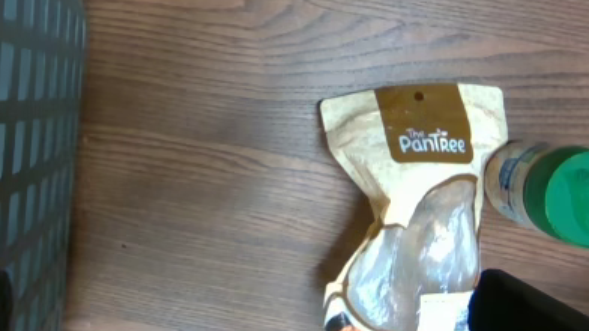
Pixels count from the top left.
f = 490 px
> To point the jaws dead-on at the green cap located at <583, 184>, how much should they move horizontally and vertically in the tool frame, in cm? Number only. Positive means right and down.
(23.1, 10.9)
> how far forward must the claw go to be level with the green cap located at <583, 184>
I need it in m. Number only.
0.199
